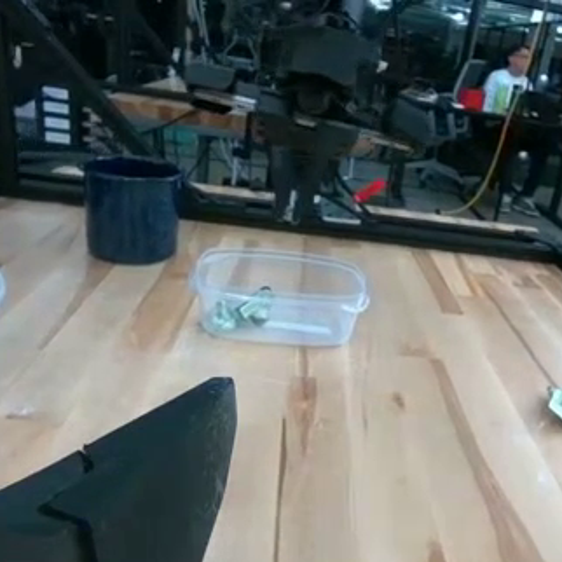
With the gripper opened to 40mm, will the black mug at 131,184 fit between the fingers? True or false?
false
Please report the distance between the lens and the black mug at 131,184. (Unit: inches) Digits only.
20.9
